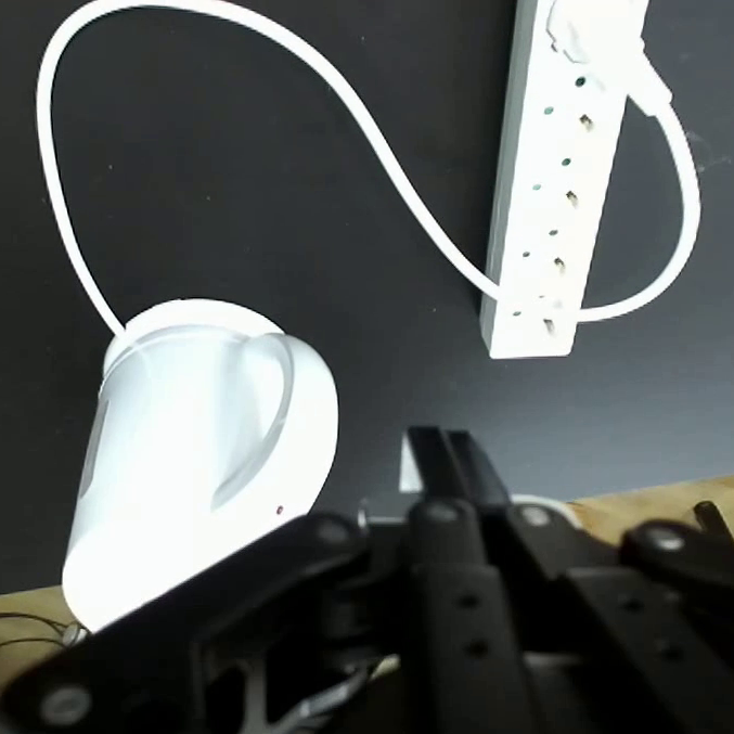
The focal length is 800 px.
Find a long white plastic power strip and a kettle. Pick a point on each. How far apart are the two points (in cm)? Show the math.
Long white plastic power strip: at (564, 112), depth ≈ 39.4 cm
Kettle: at (213, 435), depth ≈ 41.1 cm
Difference in the image plane ≈ 23.8 cm
Depth difference = 41.1 − 39.4 = 1.7 cm
Distance = √(difference in the image plane² + depth difference²) = √(23.8² + 1.7²) = 23.9 cm
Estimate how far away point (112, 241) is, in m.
0.472
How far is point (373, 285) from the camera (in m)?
0.497
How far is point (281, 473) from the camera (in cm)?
36.5
